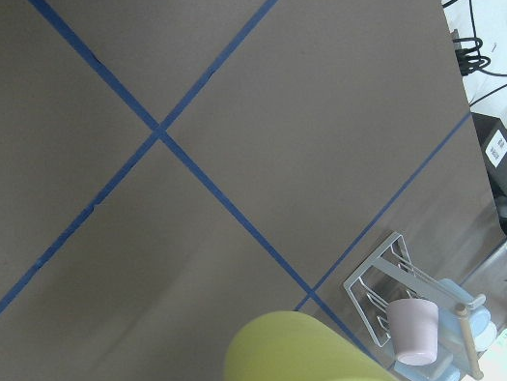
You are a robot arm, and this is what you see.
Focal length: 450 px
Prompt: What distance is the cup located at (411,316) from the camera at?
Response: About 676 millimeters

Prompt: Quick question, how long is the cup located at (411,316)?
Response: About 98 millimeters

